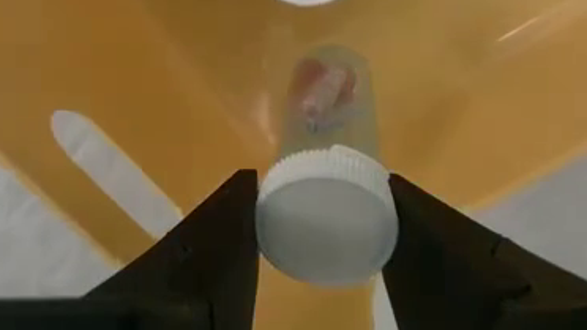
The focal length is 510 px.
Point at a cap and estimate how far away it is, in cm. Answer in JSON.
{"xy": [325, 217], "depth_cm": 9.2}
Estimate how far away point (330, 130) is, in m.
0.110
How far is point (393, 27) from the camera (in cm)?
17.3
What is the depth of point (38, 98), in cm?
12.6
